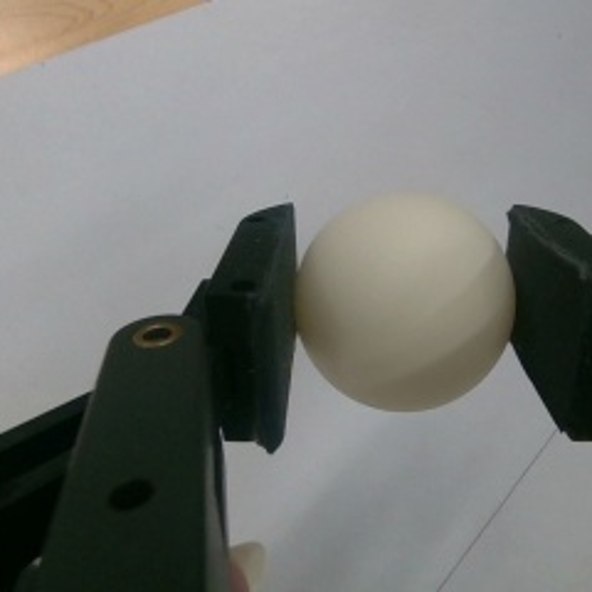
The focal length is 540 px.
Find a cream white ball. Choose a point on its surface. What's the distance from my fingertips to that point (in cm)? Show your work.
Where the fingertips would meet: pixel (390, 272), depth ≈ 10.8 cm
Cream white ball: pixel (405, 297), depth ≈ 9.7 cm
Forward = object depth - fingertip depth = 9.7 - 10.8 = -1.1 cm
Right of the fingertips ≈ 0.2 cm
Down from the fingertips ≈ 0.5 cm
Straight-line distance = √(forward² + right² + down²) = √((-1.1)² + 0.2² + 0.5²) = 1.2 cm
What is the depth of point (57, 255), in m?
0.216
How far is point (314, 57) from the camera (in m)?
0.309
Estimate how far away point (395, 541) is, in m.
0.181
